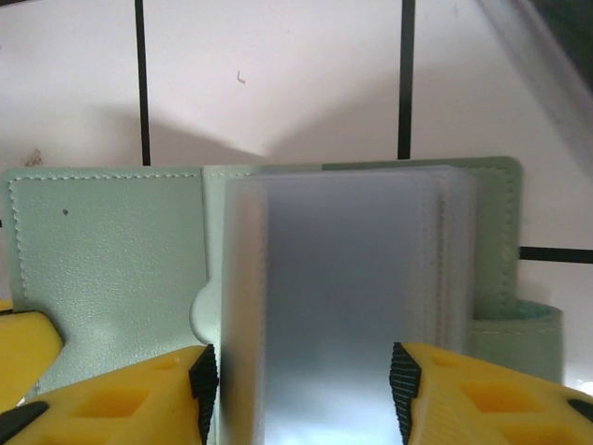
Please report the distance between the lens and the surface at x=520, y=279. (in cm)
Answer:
I'd estimate 10.9 cm.
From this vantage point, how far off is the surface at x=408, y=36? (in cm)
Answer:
11.2 cm, roughly.
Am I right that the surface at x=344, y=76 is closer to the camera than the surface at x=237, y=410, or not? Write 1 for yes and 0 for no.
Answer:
0
